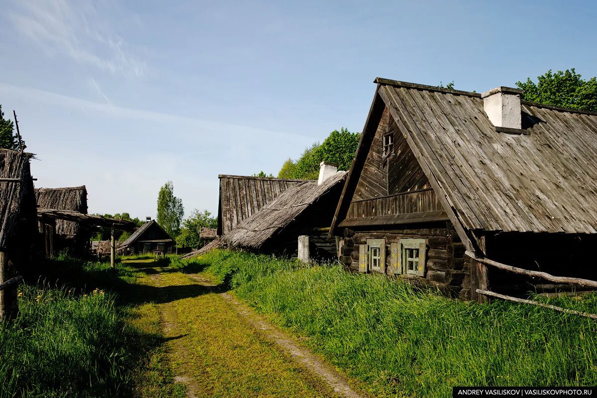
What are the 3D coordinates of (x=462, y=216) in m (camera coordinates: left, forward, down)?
(-2.92, 6.64, 0.31)

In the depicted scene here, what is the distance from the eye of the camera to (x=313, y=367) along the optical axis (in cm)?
575

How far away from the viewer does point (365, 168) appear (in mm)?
11273

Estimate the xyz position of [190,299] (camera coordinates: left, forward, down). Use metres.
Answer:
(3.41, 11.75, 3.16)

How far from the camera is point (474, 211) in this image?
6.73 m

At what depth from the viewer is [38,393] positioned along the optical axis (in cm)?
415

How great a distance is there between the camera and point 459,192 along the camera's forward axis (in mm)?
7125

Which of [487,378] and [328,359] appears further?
[328,359]

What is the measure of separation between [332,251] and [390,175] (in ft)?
24.5

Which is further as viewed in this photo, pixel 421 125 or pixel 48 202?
pixel 48 202

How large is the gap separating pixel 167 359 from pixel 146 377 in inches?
32.9

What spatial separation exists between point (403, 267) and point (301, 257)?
5718mm

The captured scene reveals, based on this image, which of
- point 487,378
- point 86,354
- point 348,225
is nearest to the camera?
point 487,378

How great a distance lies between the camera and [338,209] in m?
12.1

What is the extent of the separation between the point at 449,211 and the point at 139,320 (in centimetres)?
727

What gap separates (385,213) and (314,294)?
3043 millimetres

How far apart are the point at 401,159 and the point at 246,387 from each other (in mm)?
6595

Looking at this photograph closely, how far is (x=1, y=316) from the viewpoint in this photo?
5.75 m

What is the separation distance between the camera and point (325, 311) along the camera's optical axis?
24.6ft

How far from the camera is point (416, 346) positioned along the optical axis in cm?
536

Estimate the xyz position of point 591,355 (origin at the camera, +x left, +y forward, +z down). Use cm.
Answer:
(-323, 411, 173)

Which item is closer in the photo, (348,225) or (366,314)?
(366,314)

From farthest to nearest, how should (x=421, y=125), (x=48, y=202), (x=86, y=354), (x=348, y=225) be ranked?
(x=48, y=202)
(x=348, y=225)
(x=421, y=125)
(x=86, y=354)
